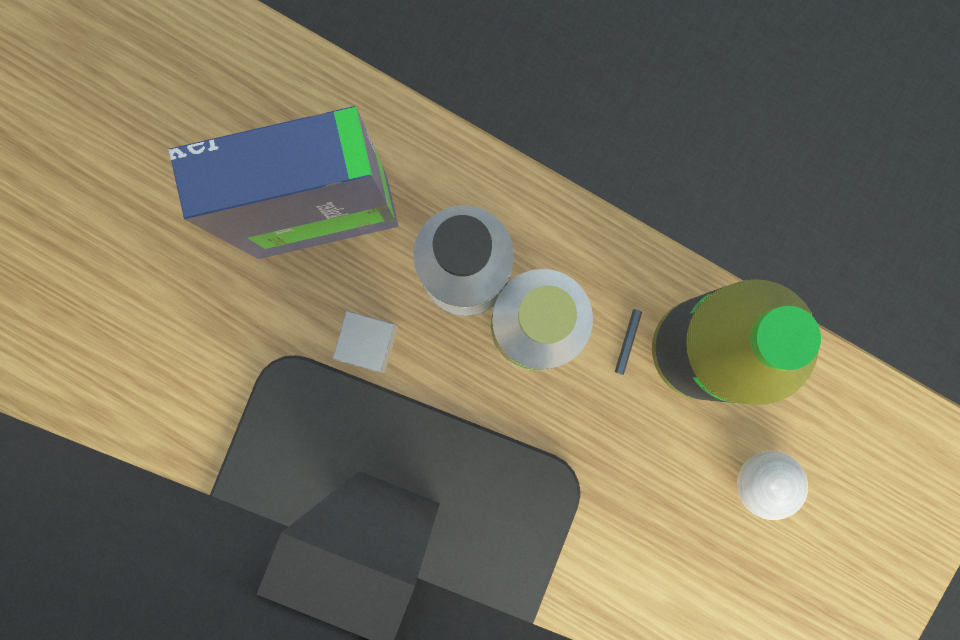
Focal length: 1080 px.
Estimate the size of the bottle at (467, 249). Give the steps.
Actual size: about 5.8 cm
Edges: (435, 303), (489, 213)
Size in the image = sqrt((489 - 435)^2 + (303 - 213)^2) = 105 px
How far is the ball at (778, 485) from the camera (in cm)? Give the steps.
Actual size: about 4.1 cm
Edges: (737, 485), (807, 485)
Size in the image = 807 - 737 = 70 px
Distance = focal length * actual size / size in the image = 1080 * 4.1 / 70 = 63.3 cm
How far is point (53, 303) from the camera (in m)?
0.695
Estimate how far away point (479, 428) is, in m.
0.682
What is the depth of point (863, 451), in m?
0.692
